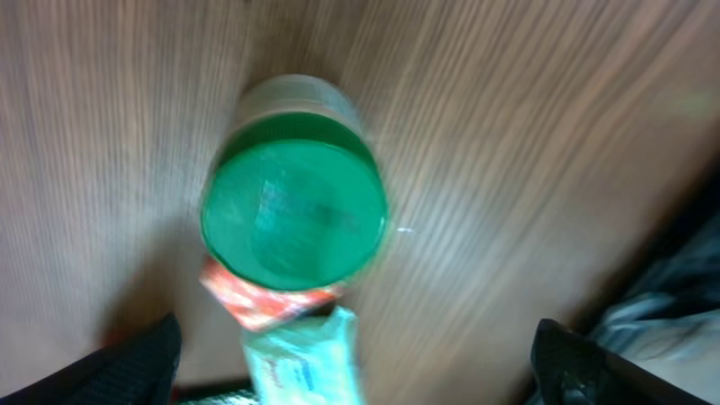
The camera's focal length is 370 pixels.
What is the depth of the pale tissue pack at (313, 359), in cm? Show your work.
Real size ≈ 7.4 cm
Endpoints: (250, 367), (352, 355)
Apparent size = √((352 − 250)² + (367 − 355)²) = 103 px
Depth = focal length × real size ÷ apparent size = 370 × 7.4 ÷ 103 = 26.6 cm
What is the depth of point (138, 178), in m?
0.198
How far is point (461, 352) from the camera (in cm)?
32.8
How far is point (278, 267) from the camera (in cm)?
12.6
